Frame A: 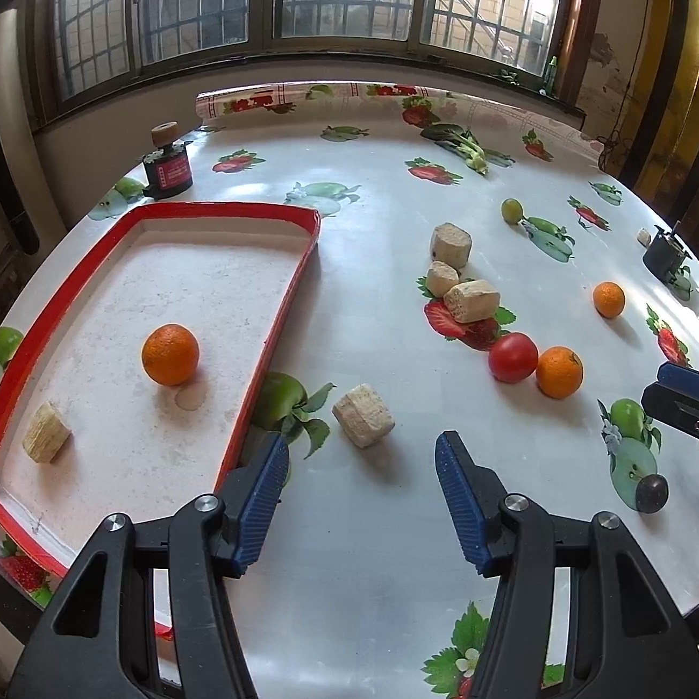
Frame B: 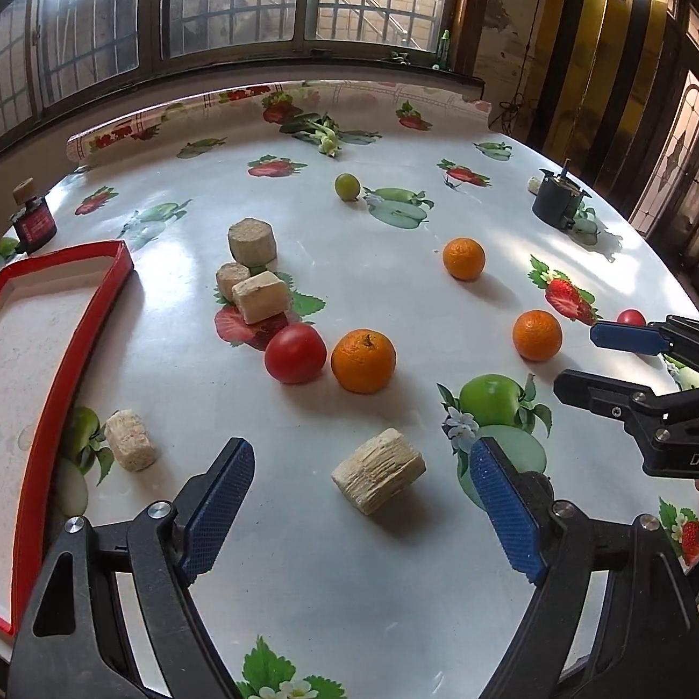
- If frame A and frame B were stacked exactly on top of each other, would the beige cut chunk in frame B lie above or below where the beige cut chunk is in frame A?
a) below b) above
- a
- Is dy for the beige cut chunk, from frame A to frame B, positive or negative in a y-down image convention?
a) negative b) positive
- b
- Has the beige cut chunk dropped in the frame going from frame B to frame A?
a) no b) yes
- a
